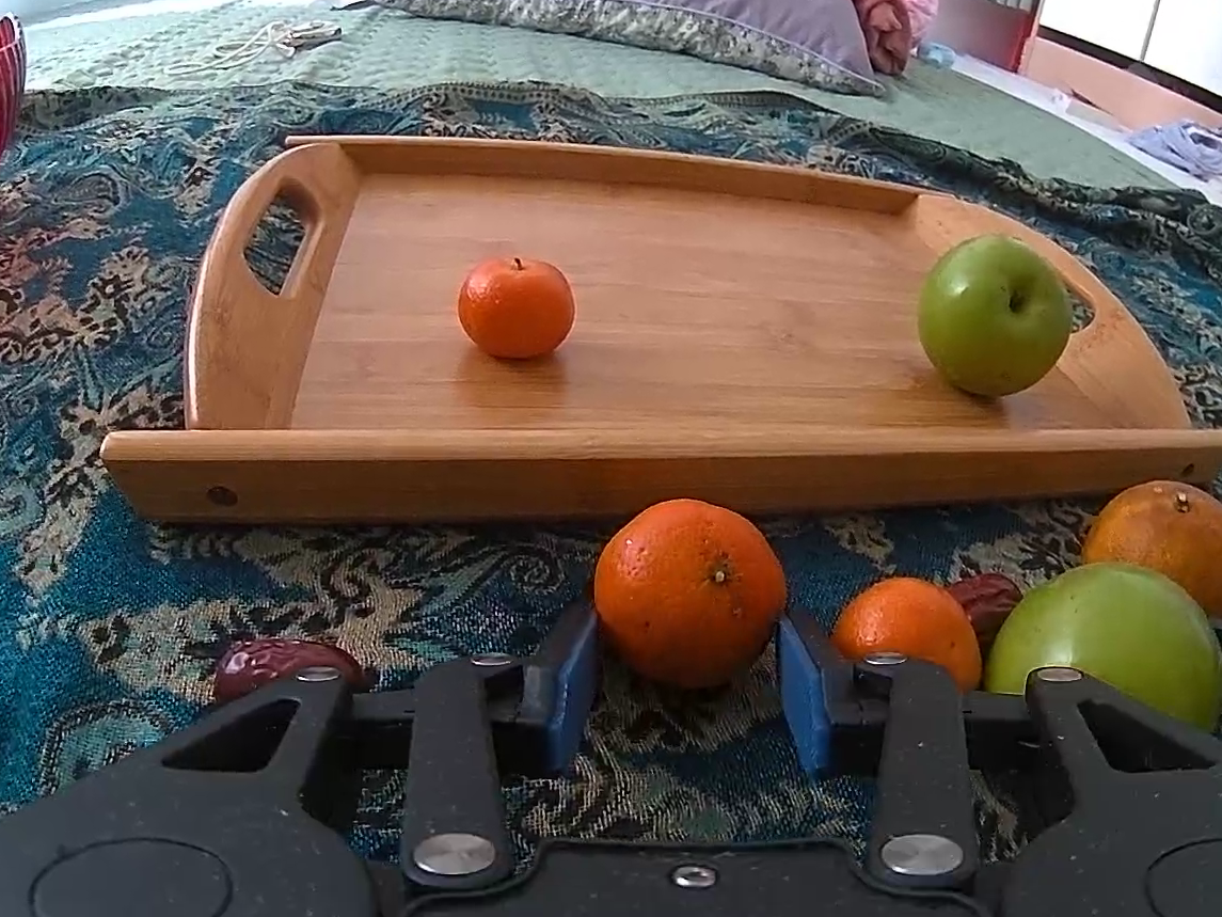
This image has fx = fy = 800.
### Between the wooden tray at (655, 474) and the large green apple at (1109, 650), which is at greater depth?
the wooden tray

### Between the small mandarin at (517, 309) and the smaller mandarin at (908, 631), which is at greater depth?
the small mandarin

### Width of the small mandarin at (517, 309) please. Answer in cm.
roughly 3.6 cm

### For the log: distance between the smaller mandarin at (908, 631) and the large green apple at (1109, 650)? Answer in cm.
roughly 4.0 cm

